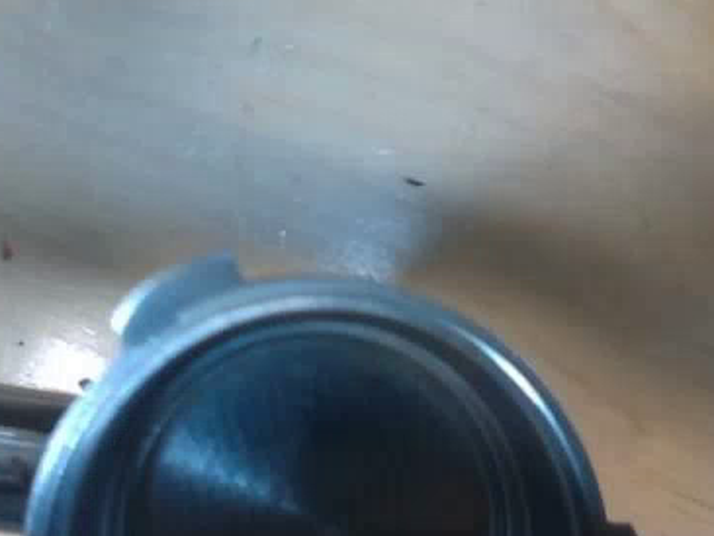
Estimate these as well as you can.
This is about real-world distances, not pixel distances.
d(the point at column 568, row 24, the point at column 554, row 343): 3 inches
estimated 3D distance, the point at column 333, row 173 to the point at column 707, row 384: 4 inches
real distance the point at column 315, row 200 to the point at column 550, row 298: 2 inches
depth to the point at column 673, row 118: 11 inches
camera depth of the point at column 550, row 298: 11 inches
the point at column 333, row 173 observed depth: 11 inches
